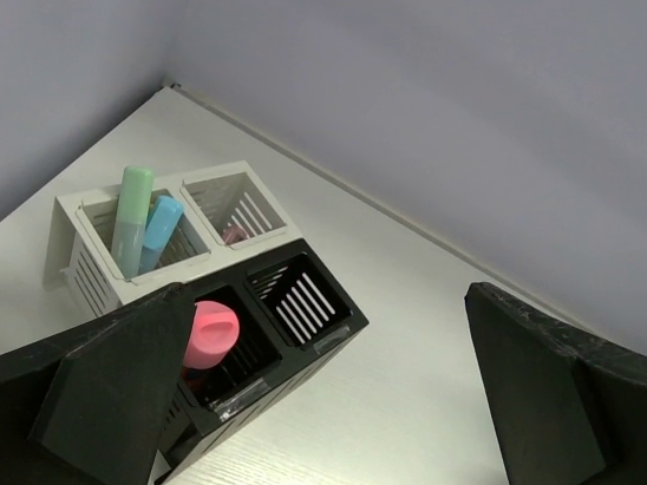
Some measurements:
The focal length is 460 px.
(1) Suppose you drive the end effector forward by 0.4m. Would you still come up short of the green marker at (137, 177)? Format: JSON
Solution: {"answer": false}
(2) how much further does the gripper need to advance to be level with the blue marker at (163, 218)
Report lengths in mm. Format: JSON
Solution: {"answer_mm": 175}
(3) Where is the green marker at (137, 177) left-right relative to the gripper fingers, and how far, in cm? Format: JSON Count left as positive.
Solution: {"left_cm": 16.0}
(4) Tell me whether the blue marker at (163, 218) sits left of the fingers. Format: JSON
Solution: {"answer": true}
